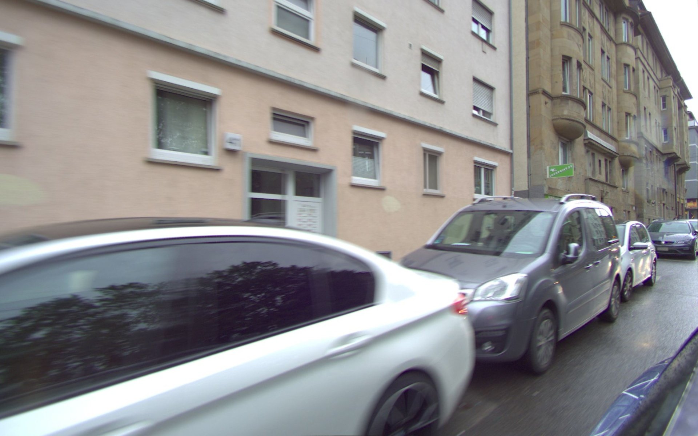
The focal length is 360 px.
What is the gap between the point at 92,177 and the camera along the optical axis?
5110 millimetres

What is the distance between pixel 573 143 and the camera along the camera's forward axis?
18.3 metres

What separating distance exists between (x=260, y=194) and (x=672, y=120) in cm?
4545

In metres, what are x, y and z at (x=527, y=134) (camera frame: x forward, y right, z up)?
(16.31, 8.27, 3.44)

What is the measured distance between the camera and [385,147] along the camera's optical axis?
9121mm

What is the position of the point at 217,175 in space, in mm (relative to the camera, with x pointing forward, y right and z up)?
(6306, -2218, 644)

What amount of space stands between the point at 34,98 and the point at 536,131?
17028 millimetres

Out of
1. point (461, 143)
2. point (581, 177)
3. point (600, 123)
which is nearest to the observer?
point (461, 143)

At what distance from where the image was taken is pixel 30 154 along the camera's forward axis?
15.4 ft

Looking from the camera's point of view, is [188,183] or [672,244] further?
[672,244]

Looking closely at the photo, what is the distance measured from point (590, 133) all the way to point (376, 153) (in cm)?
1655

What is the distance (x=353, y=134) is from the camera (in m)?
8.39

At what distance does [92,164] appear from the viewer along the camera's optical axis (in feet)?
16.8

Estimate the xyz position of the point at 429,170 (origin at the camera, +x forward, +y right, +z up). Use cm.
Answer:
(1056, 250, 122)

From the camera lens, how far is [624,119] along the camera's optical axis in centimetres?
2459

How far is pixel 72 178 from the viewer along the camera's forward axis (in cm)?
496

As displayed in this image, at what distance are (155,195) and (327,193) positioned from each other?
3.53 metres

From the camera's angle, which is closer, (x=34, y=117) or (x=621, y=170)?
(x=34, y=117)

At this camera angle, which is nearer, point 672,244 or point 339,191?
point 339,191

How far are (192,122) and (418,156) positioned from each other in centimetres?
595

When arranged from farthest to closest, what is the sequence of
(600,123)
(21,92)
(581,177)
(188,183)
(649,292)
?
(600,123), (581,177), (649,292), (188,183), (21,92)

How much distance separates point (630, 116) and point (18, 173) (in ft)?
105

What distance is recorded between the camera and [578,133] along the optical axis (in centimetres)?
1774
